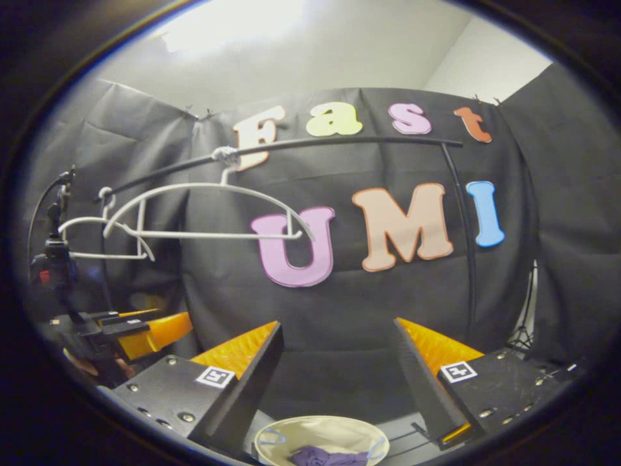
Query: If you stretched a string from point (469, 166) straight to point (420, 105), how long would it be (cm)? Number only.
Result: 43.4
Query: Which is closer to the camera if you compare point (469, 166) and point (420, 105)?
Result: point (469, 166)
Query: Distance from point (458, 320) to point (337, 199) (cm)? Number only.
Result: 67.2
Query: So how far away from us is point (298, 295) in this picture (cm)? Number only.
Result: 65.5
